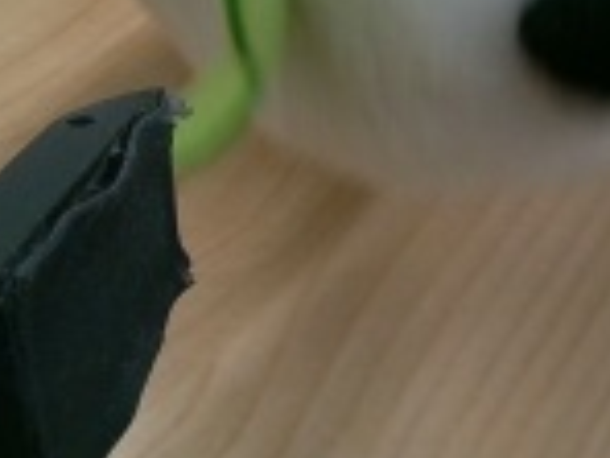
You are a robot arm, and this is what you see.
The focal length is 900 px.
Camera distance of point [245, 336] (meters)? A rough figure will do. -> 0.18 m.
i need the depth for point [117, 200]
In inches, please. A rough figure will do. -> Roughly 3 in.
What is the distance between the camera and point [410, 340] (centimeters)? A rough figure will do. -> 19 cm.
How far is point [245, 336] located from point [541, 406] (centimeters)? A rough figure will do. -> Best guess: 6 cm.
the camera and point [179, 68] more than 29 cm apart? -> no
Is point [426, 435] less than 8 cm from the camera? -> no
